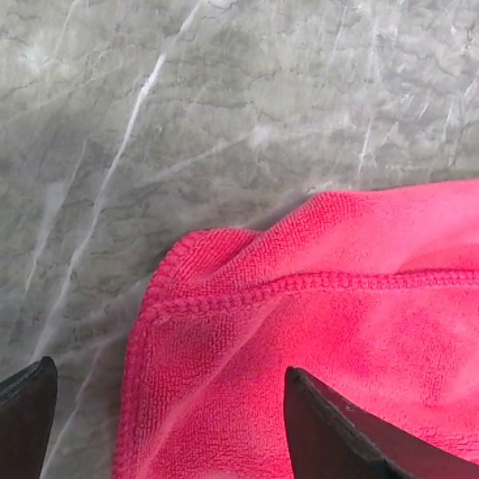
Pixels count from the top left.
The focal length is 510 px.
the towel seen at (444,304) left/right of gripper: Right
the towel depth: 19.7cm
